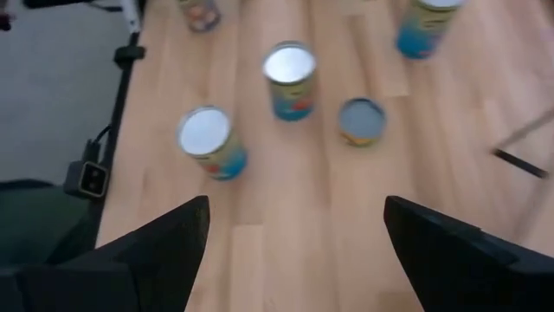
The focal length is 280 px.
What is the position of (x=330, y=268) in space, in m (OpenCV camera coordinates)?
(0.068, 0.137, 0.351)

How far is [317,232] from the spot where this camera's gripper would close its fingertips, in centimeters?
27.5

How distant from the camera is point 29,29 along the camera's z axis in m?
1.90

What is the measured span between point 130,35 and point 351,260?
571 millimetres

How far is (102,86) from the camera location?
162.8 cm

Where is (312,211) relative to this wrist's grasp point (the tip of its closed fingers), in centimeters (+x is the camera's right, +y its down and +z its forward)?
(3.8, 5.3, 27.1)

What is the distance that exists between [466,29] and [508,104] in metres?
0.15

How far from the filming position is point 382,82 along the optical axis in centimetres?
44.1

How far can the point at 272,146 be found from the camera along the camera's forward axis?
423mm

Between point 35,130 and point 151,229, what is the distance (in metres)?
1.99

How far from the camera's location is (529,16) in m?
0.45

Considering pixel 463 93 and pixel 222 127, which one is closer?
pixel 222 127

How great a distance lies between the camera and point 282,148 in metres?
0.42

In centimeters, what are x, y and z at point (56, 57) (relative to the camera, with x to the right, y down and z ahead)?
(-138.0, -63.4, 175.8)

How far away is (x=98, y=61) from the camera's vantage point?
1710 millimetres

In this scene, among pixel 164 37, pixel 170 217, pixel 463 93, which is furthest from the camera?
pixel 164 37

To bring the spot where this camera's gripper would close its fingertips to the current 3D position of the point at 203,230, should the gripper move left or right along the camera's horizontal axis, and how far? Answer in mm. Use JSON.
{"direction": "left", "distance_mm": 36}

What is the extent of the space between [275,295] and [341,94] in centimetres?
30.4

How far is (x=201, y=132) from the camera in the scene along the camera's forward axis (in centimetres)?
33.8

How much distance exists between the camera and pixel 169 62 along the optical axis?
51.4 cm

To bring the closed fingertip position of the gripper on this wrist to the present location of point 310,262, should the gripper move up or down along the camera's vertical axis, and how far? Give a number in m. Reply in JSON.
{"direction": "down", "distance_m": 0.112}

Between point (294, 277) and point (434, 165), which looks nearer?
point (294, 277)

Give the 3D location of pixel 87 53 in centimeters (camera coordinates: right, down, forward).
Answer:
(-117.8, -65.9, 175.1)

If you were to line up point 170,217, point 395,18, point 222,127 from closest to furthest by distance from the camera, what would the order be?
1. point 170,217
2. point 222,127
3. point 395,18

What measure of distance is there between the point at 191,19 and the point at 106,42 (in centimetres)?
162.5

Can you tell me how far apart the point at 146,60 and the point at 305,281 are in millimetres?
470

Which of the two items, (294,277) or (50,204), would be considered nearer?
(294,277)
